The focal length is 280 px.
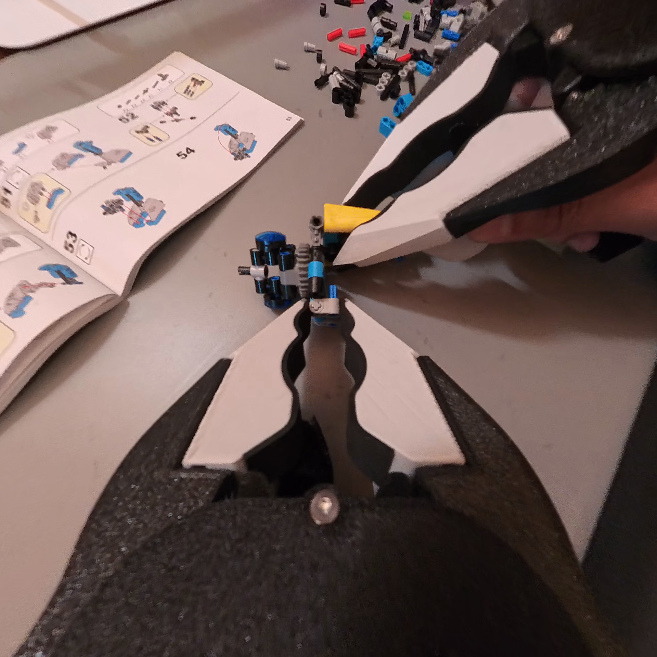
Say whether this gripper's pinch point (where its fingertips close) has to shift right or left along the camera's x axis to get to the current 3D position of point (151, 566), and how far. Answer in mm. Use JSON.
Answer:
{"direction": "left", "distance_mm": 28}

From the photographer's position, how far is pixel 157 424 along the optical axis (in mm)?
72

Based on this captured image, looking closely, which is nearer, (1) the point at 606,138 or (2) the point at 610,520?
(1) the point at 606,138

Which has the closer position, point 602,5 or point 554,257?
point 602,5

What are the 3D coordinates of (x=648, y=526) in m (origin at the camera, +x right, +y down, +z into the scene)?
(0.150, 0.093, 0.130)

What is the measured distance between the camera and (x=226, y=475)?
2.37 inches

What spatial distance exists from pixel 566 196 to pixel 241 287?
0.501 feet

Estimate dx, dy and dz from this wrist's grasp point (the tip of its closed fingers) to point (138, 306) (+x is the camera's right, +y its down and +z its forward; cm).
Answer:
(-11.0, 0.2, 0.8)

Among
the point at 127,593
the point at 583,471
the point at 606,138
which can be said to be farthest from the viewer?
the point at 583,471

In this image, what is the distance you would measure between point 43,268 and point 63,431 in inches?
3.41

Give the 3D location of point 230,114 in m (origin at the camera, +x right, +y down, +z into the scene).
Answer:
(-0.074, -0.163, 0.209)

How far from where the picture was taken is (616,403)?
162mm

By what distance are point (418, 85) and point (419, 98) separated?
0.500 feet

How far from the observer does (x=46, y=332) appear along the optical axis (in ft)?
0.45

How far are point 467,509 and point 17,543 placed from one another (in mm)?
188

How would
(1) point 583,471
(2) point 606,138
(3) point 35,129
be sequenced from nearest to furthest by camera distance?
1. (2) point 606,138
2. (1) point 583,471
3. (3) point 35,129

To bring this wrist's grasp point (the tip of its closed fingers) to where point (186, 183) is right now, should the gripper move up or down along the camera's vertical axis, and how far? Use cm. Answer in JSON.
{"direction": "up", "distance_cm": 8.0}

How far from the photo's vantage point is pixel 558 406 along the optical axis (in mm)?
159

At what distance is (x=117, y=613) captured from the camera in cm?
4.0

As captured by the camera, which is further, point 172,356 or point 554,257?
point 554,257

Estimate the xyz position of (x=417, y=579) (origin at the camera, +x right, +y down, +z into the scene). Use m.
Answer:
(0.014, 0.039, 0.043)

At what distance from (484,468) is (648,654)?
14.5cm

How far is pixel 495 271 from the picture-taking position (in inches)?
7.26

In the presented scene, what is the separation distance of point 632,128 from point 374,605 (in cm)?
12.3

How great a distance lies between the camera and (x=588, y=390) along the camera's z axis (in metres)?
0.16

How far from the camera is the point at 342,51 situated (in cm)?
24.4

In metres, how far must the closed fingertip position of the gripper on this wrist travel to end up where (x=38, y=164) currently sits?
0.20
